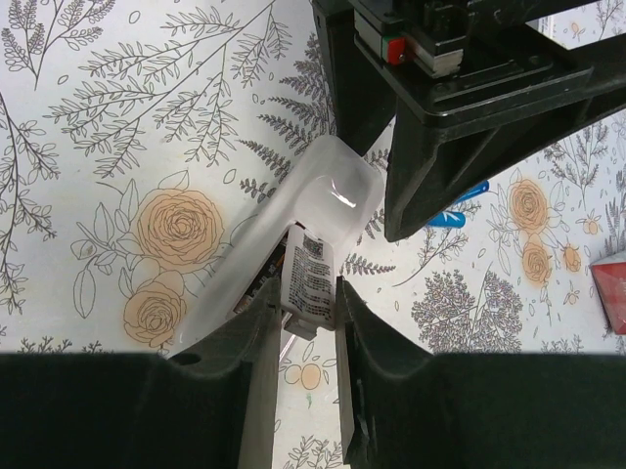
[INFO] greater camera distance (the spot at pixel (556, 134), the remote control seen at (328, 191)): remote control seen at (328, 191)
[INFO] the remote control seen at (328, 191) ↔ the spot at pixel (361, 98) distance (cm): 4.9
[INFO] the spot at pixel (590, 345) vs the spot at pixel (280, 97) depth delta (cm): 7.0
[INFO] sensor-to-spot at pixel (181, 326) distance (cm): 17.6
